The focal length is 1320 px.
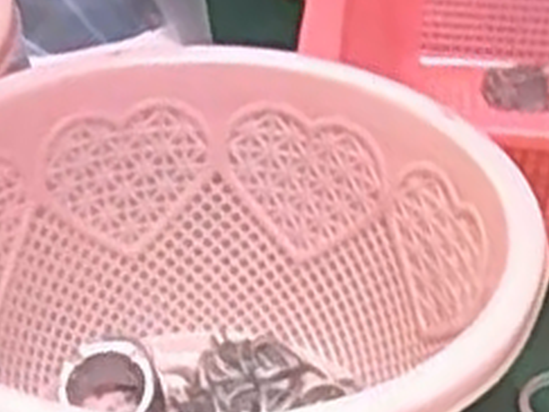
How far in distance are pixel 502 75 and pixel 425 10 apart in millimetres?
40

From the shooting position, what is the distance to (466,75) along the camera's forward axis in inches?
20.68

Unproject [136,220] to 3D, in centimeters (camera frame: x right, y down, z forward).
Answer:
(-3.8, 0.4, 37.1)

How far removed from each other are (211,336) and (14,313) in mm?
58

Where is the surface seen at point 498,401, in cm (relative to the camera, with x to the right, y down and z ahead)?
(6.3, 5.5, 37.0)

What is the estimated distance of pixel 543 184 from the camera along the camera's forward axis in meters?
0.377

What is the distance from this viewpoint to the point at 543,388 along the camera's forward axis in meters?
0.377

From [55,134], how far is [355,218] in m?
0.083

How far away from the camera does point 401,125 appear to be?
1.115ft

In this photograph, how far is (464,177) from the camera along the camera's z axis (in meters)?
0.324

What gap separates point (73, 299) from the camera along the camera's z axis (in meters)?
0.369

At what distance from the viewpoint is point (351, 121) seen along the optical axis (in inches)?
13.80

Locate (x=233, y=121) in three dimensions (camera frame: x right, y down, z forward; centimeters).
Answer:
(-1.1, -2.3, 36.1)

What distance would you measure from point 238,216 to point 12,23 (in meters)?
0.083

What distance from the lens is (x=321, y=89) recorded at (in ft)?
1.143

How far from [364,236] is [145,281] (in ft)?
0.213

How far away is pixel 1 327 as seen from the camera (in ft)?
1.143
